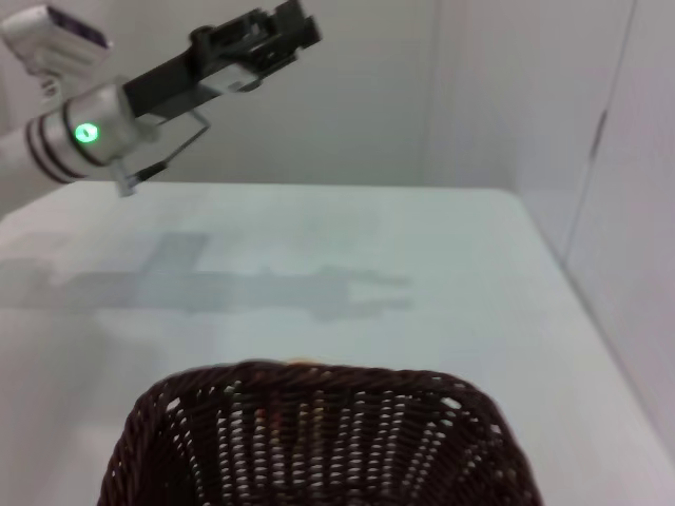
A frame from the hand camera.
closer to camera (the spot at pixel (x=558, y=331) vs the spot at pixel (x=425, y=134)): the spot at pixel (x=558, y=331)
the spot at pixel (x=328, y=115) camera range: 89.9 centimetres
line length the spot at pixel (x=558, y=331) to the spot at pixel (x=328, y=115): 46.8 centimetres
more distant of the spot at pixel (x=455, y=226) / the spot at pixel (x=46, y=312): the spot at pixel (x=455, y=226)
range the spot at pixel (x=425, y=134) to the spot at pixel (x=92, y=272): 50.7 centimetres
sensor-to-spot at pixel (x=92, y=272) distance: 63.7 centimetres
depth reading for the spot at pixel (x=224, y=290): 61.2 centimetres
